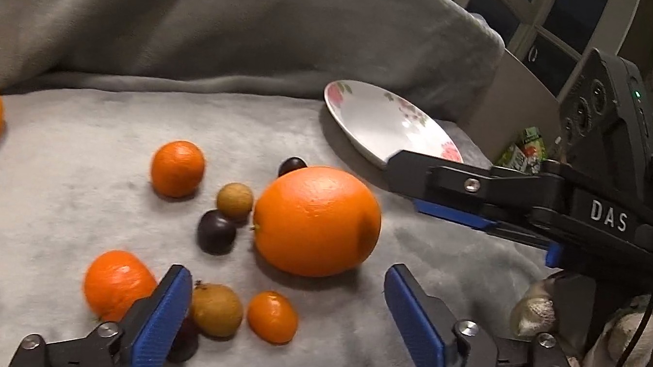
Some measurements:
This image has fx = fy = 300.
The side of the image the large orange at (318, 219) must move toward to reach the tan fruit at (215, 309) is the left.
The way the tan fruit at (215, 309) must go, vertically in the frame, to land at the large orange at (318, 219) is up.
